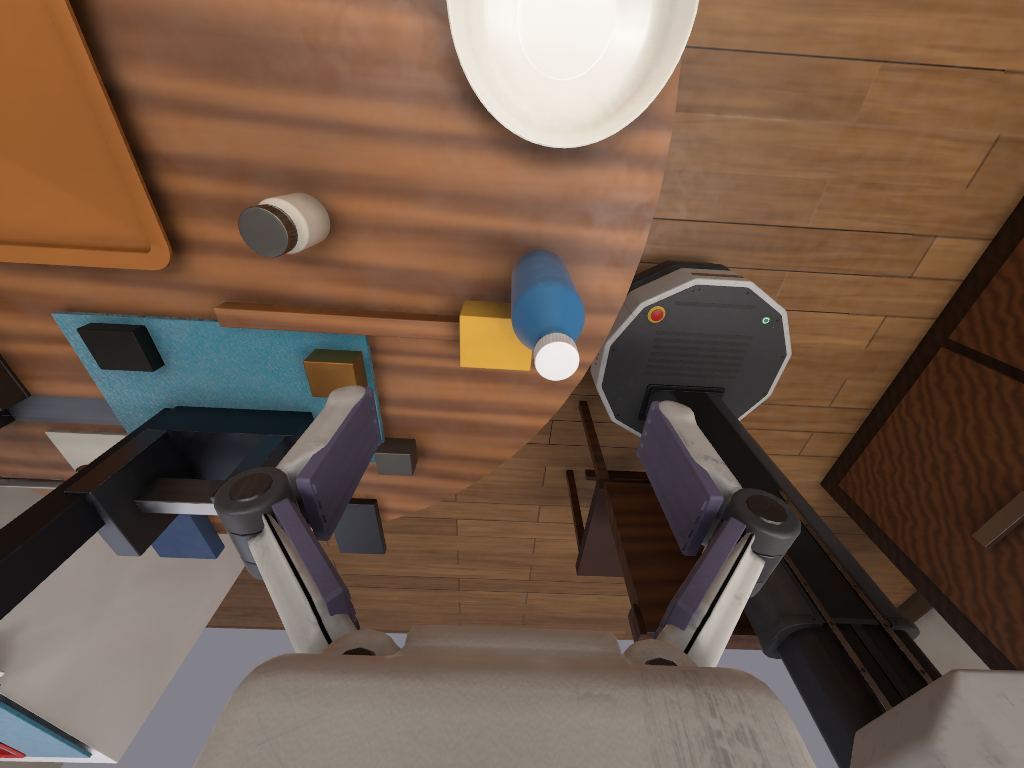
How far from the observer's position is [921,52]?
0.917 m

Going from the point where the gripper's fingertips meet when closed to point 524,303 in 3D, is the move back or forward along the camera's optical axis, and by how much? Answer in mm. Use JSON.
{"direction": "forward", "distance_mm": 193}

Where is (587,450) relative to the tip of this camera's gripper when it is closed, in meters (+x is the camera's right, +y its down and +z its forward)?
(0.329, 0.276, 1.481)

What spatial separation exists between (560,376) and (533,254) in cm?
20.1

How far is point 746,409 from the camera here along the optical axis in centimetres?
118.3

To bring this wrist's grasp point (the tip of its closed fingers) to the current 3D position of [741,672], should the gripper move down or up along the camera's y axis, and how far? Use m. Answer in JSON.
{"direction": "down", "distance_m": 0.026}

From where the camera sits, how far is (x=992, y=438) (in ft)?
3.660

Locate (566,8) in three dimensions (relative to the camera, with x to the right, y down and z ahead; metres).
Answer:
(0.049, -0.335, 0.331)

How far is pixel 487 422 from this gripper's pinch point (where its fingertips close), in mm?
456

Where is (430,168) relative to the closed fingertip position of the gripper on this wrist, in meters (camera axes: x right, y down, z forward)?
(-0.088, -0.247, 0.267)

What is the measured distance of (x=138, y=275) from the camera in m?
0.465

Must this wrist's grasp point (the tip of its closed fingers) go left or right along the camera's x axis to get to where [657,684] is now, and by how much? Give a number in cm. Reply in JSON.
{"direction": "right", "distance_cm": 1.9}

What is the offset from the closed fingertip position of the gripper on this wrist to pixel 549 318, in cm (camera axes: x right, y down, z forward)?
(3.1, -6.7, 16.9)

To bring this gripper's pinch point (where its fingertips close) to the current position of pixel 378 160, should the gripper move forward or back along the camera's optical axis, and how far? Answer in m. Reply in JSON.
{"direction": "forward", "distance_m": 0.263}

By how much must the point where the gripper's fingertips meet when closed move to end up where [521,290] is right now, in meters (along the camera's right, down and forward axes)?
(0.009, -0.101, 0.211)

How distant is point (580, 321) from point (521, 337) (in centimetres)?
5.4

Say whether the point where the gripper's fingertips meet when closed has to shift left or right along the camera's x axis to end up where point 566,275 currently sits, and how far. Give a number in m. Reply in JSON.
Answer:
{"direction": "right", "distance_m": 0.055}

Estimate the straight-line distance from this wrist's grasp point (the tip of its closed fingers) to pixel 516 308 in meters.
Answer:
0.218

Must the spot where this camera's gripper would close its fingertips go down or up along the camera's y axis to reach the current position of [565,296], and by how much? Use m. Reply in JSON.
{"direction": "up", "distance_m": 0.090}

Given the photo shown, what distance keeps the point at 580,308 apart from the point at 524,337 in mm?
57
